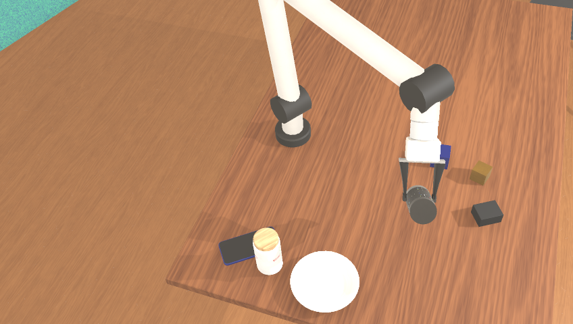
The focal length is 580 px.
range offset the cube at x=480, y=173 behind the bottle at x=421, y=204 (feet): 1.0
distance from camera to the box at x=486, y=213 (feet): 5.0
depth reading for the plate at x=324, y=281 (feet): 4.7
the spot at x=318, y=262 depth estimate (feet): 4.8
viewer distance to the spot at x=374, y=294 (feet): 4.6
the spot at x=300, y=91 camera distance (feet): 5.4
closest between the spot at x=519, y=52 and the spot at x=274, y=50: spot at x=274, y=50
